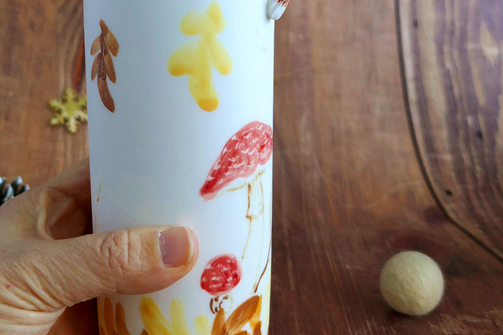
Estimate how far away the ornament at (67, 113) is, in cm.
39.2
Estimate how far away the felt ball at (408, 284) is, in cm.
29.0
